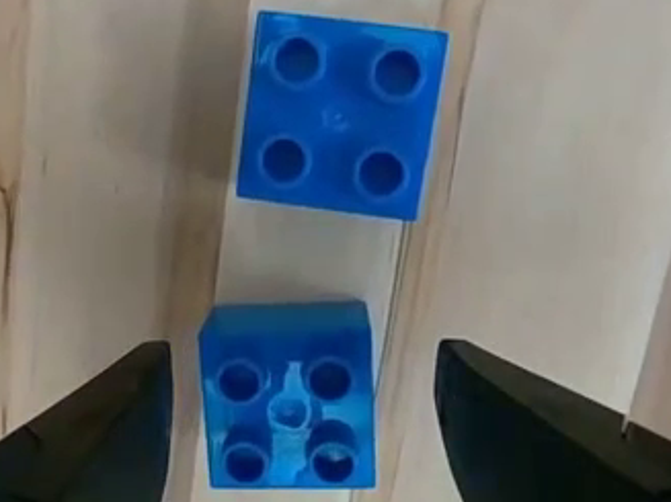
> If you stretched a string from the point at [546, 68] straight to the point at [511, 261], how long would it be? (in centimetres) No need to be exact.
4 cm
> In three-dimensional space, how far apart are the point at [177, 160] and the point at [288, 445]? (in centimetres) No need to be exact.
6 cm
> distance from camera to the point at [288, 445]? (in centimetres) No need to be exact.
12 cm
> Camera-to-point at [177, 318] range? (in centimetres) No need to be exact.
14 cm
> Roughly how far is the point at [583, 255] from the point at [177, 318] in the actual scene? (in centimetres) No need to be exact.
8 cm
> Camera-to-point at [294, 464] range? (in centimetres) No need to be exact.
12 cm
